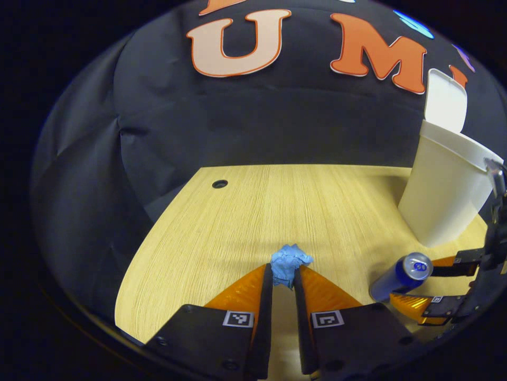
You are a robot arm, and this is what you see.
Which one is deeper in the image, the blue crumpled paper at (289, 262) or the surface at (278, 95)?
surface at (278, 95)
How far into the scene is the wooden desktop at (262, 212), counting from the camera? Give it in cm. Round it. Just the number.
40
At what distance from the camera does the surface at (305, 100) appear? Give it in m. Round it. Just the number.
0.41
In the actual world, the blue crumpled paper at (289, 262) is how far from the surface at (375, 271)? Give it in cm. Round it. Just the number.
23
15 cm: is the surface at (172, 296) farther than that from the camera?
yes
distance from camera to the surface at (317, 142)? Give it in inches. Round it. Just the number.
20
